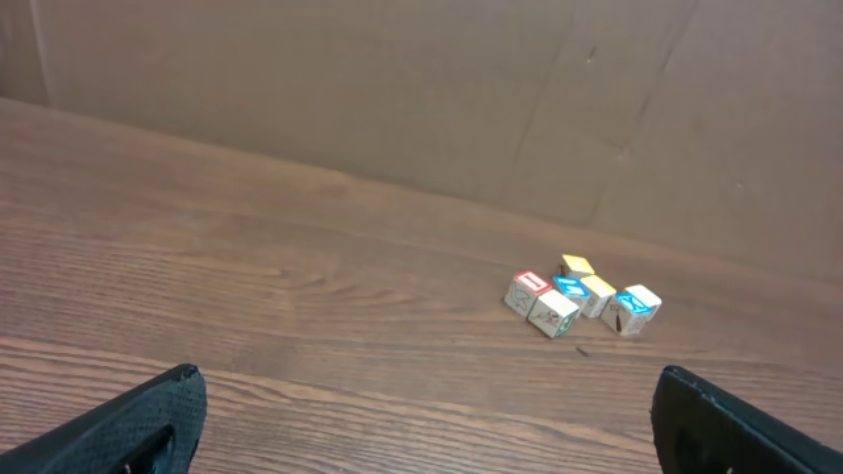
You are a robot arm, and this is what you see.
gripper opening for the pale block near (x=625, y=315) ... 0.041 meters
